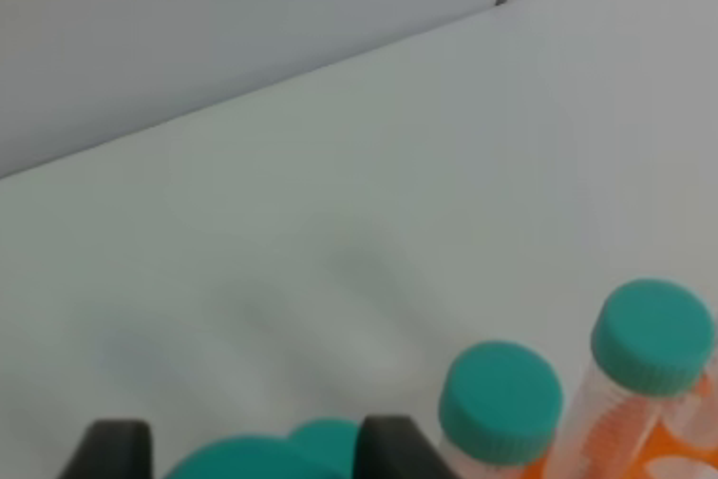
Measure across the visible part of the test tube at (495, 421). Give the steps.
Real size ≈ 2.0 cm
Edge pixels: (445, 387), (542, 454)
Apparent size = √((542 - 445)² + (454 - 387)²) = 118 px
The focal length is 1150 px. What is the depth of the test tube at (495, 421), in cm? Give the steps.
Depth = focal length × real size / apparent size = 1150 × 2.0 / 118 = 19.5 cm
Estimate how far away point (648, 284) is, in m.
0.22
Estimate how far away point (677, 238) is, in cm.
38.5
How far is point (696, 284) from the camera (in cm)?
37.2
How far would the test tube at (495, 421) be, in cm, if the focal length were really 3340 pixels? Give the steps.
Depth = focal length × real size / apparent size = 3340 × 2.0 / 118 = 56.6 cm
